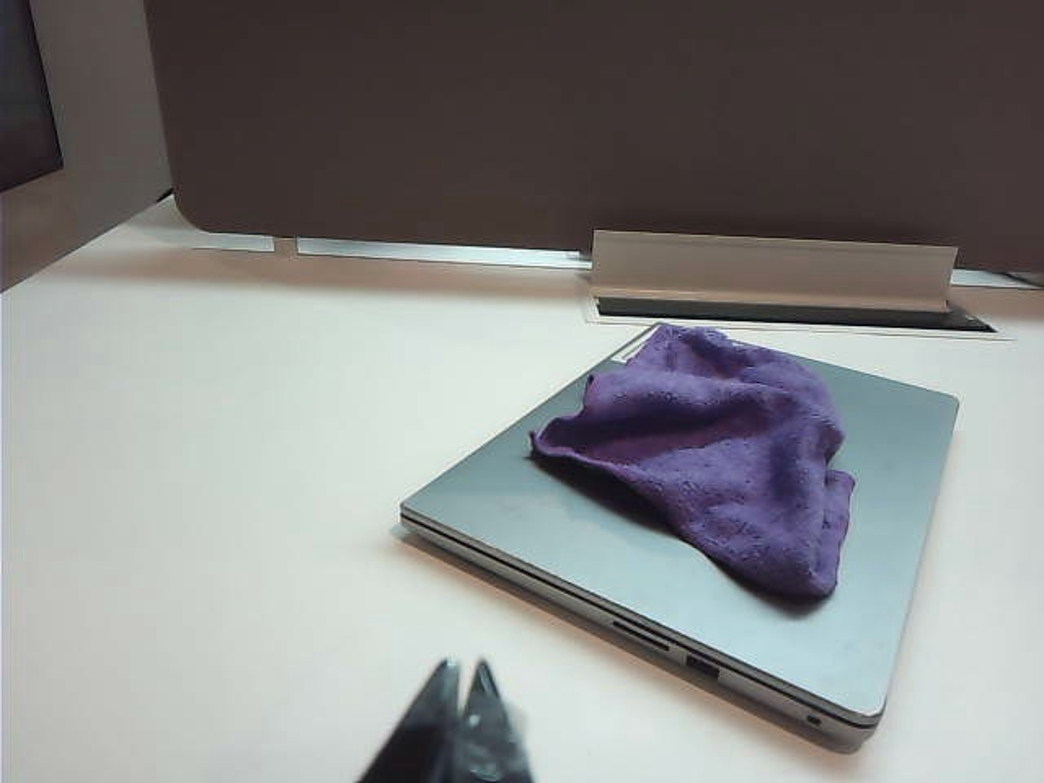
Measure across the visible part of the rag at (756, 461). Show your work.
Real size ≈ 14.7 cm
Opposite edges: (604, 371), (849, 517)
Size in the image = √((849 − 604)² + (517 − 371)²) = 285 px
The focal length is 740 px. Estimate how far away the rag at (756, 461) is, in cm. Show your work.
Distance = focal length × real size / size in the image = 740 × 14.7 / 285 = 38.2 cm
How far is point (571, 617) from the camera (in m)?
0.336
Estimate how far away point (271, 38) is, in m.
0.686
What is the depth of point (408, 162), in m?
0.749
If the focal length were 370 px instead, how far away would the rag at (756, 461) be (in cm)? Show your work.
Distance = focal length × real size / size in the image = 370 × 14.7 / 285 = 19.1 cm
